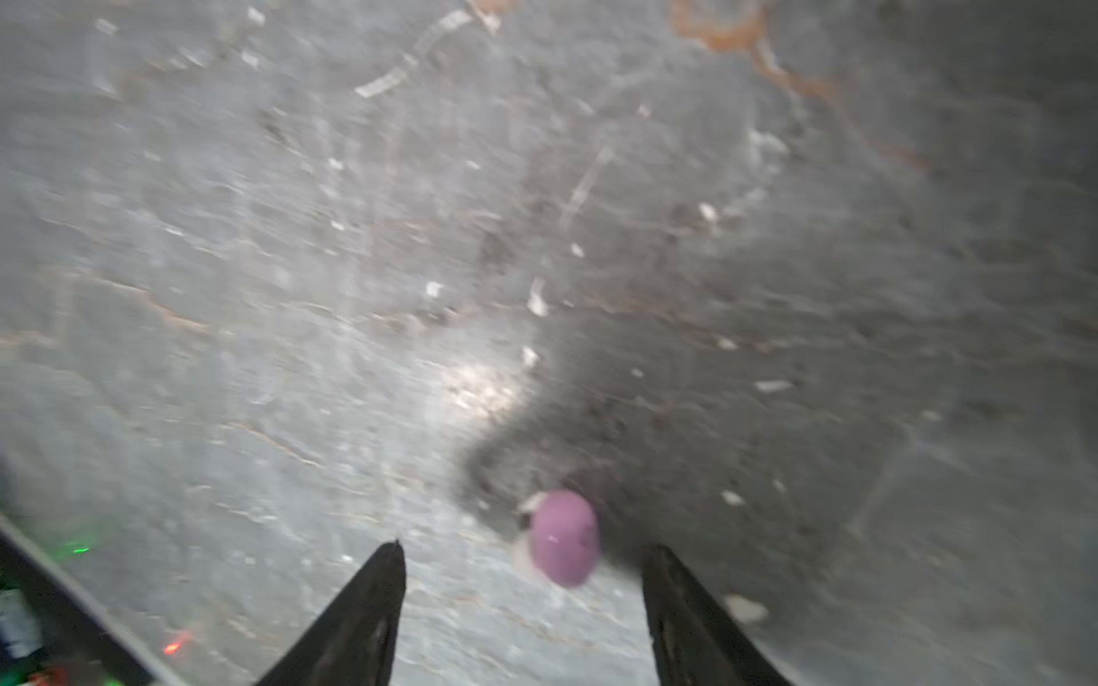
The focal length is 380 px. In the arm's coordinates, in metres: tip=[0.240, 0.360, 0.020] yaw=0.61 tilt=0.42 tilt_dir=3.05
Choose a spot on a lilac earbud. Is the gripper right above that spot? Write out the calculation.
Lilac earbud: at (566, 546)
Going straight down, the gripper lands at: (539, 546)
Offset right in the image ≈ 0.008 m
Offset up in the image ≈ 0.002 m
Image right, in the arm's axes = (cos(yaw), sin(yaw)) = (cos(0.61), sin(0.61)) = (0.820, 0.573)
Image up, in the arm's axes = (-sin(yaw), cos(yaw)) = (-0.573, 0.820)
Move = offset right * image right + offset up * image up = 0.008 * (0.820, 0.573) + 0.002 * (-0.573, 0.820) = (0.005, 0.006) m
New position = tip + move = (0.240, 0.360) + (0.005, 0.006) = (0.245, 0.366) m
Length of the move = sqrt(0.005^2 + 0.006^2) = 0.008 m
Lined up (within 0.02 m)? 0.008 < 0.02, so yes
